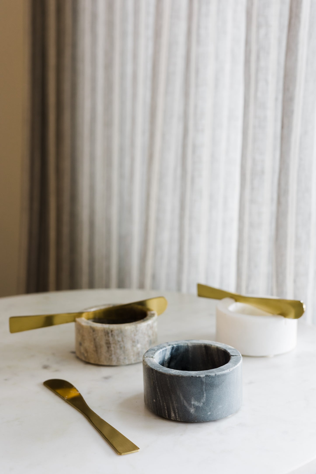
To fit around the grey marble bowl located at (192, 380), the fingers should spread 73 mm.
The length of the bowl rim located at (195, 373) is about 76 mm.
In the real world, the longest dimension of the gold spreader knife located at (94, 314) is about 155 mm.
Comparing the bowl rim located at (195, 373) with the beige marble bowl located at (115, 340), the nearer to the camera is the bowl rim.
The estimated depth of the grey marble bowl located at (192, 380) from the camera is 508 mm.
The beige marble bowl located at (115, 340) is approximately 72 mm in width.
